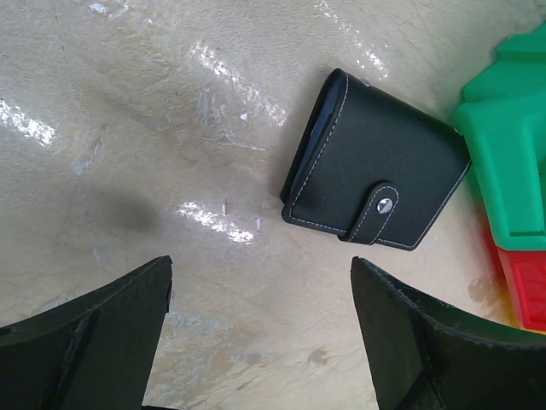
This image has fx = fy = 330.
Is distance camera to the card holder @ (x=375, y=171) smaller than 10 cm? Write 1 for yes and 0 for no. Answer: 0
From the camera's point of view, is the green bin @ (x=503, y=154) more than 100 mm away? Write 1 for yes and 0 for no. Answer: 1
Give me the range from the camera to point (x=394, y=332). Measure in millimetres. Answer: 94 mm
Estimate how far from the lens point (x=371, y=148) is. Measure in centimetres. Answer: 16.5 cm
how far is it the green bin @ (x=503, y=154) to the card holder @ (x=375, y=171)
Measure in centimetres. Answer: 7.1 cm
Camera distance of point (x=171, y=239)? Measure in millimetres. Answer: 170 mm
